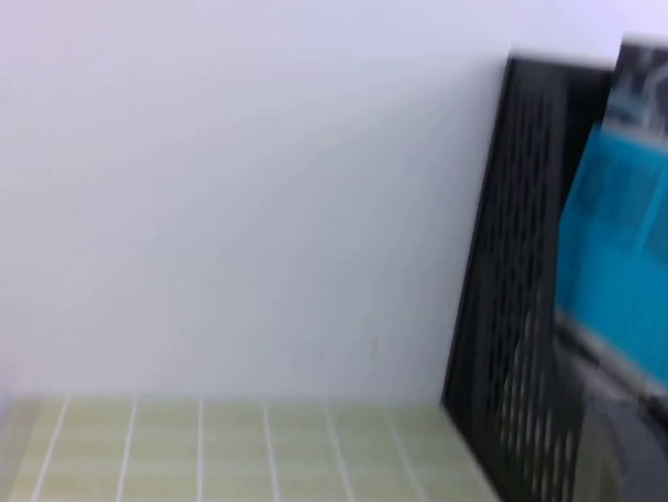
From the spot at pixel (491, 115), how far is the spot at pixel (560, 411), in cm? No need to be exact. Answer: 20 centimetres
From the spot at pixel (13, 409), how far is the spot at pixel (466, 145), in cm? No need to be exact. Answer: 33 centimetres
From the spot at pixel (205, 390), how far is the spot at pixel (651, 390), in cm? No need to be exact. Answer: 29 centimetres
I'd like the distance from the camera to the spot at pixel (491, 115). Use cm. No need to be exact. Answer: 51 centimetres
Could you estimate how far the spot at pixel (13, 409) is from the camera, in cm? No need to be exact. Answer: 49 centimetres
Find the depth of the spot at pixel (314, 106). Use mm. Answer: 486 millimetres
